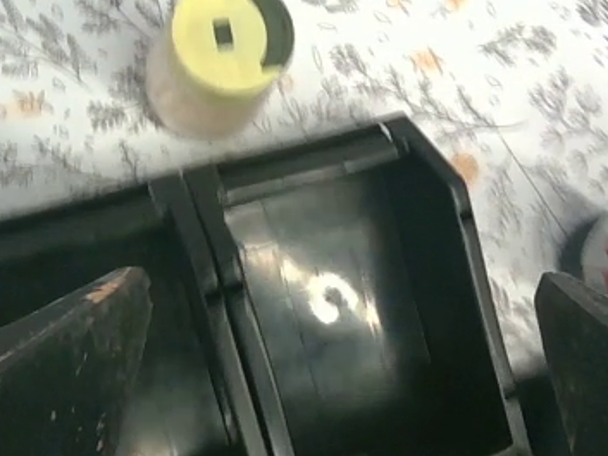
What's the spacing between the jaw tips and the yellow-lidded shaker, in centimetres? No need to be exact.

14 cm.

